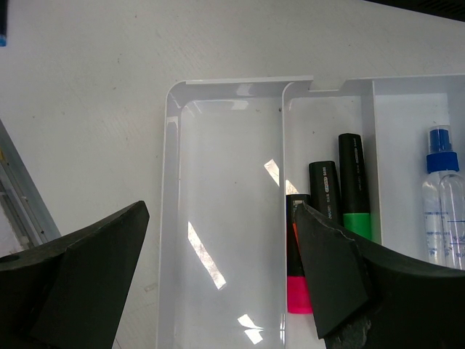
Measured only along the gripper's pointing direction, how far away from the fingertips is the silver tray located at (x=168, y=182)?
8.6 centimeters
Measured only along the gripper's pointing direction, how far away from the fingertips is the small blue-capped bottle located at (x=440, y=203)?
5.4 centimeters
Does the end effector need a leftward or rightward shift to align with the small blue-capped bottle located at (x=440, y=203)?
right
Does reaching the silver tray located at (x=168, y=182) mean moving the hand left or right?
left
